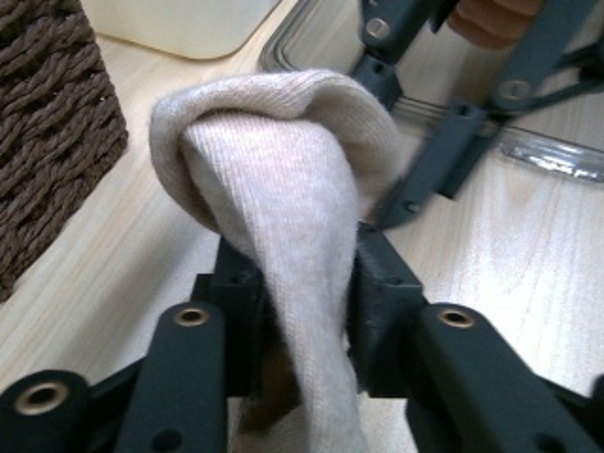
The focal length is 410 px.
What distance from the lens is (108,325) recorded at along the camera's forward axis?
137mm

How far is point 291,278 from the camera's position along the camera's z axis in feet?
0.259

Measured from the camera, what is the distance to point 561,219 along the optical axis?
175mm

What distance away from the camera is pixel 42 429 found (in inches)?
1.87

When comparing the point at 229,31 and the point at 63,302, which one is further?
the point at 229,31

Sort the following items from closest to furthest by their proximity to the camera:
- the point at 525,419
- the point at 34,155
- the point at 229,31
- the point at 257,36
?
the point at 525,419, the point at 34,155, the point at 229,31, the point at 257,36

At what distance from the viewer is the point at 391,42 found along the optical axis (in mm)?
117

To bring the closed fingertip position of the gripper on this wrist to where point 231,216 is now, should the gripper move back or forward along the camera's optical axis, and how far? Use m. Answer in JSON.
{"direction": "back", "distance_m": 0.029}

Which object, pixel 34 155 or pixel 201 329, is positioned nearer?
pixel 201 329

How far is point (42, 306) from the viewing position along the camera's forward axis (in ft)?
0.453

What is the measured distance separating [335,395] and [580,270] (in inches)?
5.10

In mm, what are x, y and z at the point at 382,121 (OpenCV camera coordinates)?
(18, -24, 95)

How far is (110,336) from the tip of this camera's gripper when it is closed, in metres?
0.074

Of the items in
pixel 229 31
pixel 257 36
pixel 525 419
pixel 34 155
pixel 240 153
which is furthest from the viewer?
pixel 257 36

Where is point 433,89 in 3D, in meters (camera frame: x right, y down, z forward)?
(0.066, -0.069, 0.214)

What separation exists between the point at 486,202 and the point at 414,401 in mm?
124

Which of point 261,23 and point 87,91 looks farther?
point 261,23

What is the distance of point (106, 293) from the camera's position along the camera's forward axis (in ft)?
0.469

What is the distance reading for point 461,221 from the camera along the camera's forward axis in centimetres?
17.1

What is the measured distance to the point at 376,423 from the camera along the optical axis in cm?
12.6

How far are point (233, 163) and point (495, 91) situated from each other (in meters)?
0.072

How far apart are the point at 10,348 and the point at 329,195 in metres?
0.123

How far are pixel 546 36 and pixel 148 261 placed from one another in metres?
0.139

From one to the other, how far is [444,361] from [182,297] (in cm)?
10.4

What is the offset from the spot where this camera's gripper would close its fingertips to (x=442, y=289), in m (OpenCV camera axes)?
(0.052, 0.015, 0.041)

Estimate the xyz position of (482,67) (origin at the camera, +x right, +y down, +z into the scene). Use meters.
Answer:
(0.095, -0.085, 0.226)

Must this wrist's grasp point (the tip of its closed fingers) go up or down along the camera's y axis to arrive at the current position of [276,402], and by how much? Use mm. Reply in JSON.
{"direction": "down", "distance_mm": 41}
